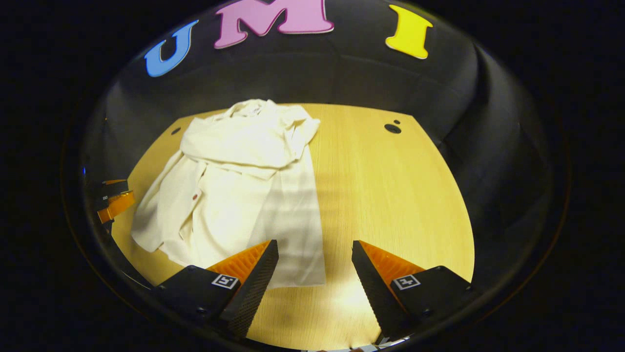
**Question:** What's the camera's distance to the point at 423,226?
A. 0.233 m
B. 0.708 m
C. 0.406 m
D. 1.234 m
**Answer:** A

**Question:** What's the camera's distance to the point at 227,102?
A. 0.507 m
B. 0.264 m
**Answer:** A

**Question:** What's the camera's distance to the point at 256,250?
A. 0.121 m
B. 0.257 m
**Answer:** A

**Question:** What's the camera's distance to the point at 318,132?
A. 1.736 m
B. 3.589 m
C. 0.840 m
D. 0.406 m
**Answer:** D

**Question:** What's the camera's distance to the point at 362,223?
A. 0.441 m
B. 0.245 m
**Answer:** B

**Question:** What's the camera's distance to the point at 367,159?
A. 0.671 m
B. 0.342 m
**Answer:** B

